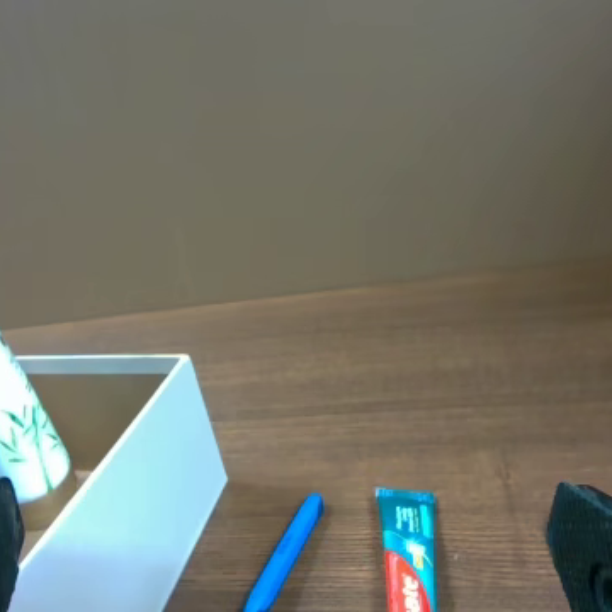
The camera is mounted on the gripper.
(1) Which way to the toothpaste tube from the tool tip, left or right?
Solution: right
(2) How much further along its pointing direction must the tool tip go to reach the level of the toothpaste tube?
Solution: 16.9 cm
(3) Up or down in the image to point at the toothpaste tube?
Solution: down
